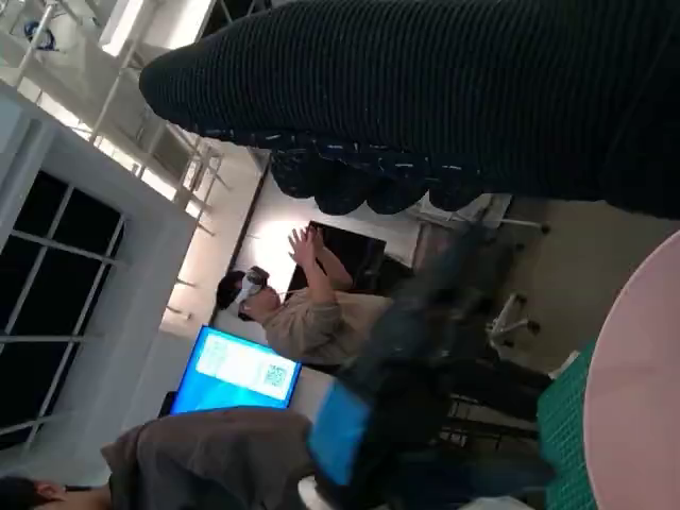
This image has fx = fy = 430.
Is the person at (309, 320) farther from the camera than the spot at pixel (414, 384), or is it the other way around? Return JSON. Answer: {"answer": "person at (309, 320)"}
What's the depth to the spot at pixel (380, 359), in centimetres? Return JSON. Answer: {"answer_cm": 20.4}
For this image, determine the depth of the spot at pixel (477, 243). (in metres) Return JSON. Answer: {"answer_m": 0.213}
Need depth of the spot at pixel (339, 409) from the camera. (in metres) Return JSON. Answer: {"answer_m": 0.212}
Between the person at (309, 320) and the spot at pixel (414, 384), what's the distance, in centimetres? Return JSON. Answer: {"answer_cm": 119.0}
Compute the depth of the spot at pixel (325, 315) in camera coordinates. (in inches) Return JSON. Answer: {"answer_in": 53.9}
